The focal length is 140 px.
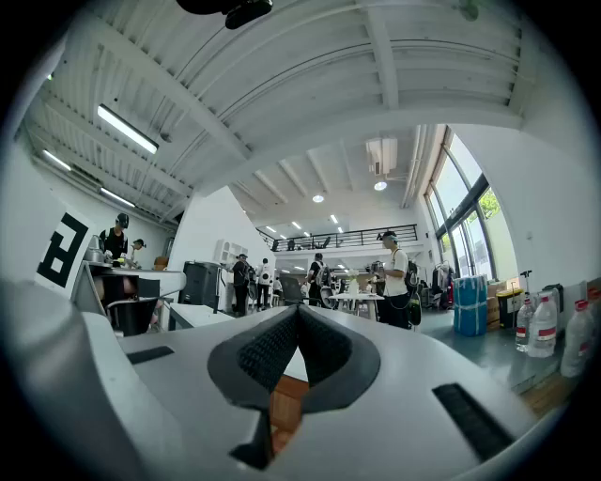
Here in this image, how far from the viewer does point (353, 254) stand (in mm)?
5829

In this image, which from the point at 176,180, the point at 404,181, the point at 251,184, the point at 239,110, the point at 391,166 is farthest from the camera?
the point at 251,184

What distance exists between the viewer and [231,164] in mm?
1890

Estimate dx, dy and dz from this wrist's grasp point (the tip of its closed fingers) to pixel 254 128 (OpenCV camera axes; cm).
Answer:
(-56.2, -140.6, 135.2)

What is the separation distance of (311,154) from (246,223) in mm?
3696

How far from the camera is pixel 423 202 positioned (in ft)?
14.87

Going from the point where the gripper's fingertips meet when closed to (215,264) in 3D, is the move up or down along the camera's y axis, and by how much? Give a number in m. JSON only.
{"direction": "down", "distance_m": 0.420}

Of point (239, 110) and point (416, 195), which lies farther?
point (416, 195)

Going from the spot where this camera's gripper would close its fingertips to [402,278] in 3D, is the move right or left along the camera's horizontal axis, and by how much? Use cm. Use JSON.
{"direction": "right", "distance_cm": 122.7}

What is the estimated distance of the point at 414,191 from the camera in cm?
472.9

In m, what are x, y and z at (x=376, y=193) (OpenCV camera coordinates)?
(3.676, -2.170, 6.306)

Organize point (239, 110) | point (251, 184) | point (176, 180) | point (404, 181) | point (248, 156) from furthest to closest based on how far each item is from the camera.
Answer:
1. point (251, 184)
2. point (404, 181)
3. point (176, 180)
4. point (248, 156)
5. point (239, 110)

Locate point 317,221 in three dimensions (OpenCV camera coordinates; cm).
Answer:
(91.1, -86.9, 754.0)

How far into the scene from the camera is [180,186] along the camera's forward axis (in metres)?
2.37

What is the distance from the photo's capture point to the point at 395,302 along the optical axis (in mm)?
1409

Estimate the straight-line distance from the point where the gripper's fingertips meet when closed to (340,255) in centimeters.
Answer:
623.4

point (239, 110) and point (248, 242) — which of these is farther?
point (248, 242)

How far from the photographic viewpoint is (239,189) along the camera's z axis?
7.14 m

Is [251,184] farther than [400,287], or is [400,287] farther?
[251,184]

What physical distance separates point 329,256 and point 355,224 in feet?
6.43

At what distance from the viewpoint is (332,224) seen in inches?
291.95

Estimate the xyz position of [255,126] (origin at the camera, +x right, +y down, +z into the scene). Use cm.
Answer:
(-55.0, -136.0, 143.4)

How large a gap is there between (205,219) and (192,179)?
1.02 m

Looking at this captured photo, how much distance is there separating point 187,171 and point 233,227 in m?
2.26

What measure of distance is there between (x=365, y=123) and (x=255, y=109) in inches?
46.92

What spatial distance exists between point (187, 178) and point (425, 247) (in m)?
7.60

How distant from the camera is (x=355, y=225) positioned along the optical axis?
6376mm
